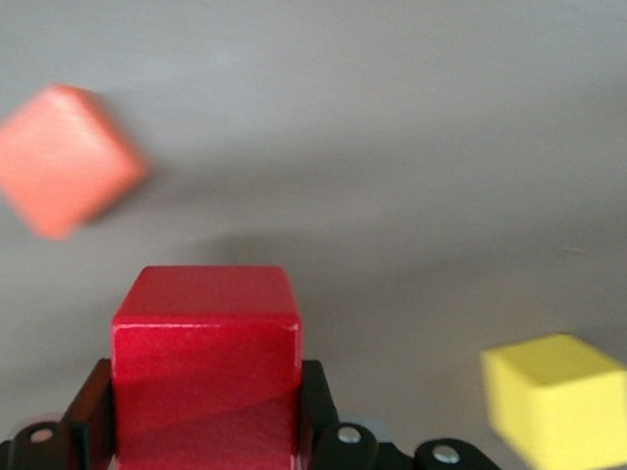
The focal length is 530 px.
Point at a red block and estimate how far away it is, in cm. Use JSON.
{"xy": [205, 335], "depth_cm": 14.1}
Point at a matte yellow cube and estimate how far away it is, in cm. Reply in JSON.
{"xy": [566, 406], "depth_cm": 26.3}
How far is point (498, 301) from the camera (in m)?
0.300
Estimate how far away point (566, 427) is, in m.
0.264
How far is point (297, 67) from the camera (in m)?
0.276
